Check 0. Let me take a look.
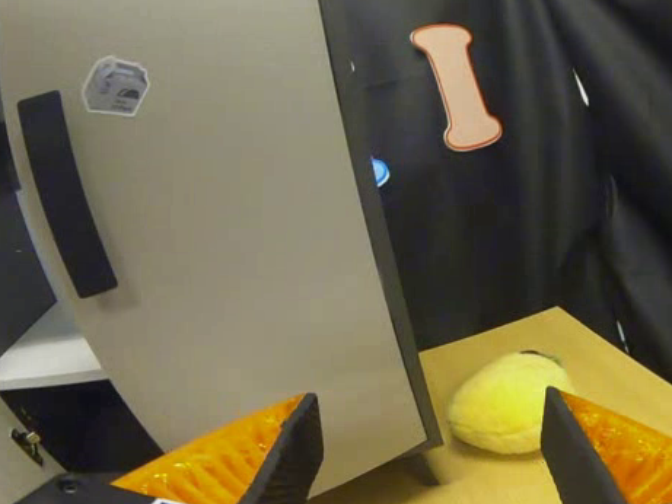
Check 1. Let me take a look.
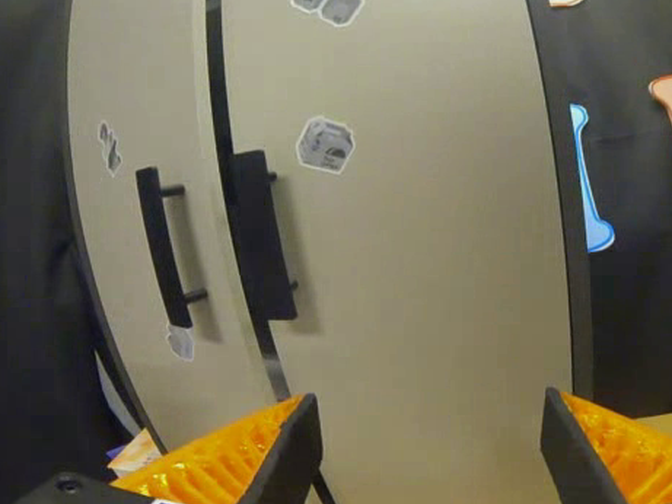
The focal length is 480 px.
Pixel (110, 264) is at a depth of 45.8 cm.
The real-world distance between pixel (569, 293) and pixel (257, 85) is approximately 29.1 cm.
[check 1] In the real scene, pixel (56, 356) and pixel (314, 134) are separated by 117.6 cm, point to point.
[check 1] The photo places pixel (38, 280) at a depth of 106.2 cm.
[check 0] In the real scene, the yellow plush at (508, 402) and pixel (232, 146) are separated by 51.9 cm, point to point.
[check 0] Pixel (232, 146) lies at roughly 33.1 cm from the camera.
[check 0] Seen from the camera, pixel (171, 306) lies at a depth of 33.3 cm.
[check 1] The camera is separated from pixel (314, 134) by 32.2 cm.
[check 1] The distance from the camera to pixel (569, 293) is 30.1 cm.
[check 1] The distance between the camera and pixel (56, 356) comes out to 109.1 cm.
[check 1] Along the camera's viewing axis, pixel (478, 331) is 32.5 cm out.
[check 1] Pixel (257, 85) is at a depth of 32.8 cm.
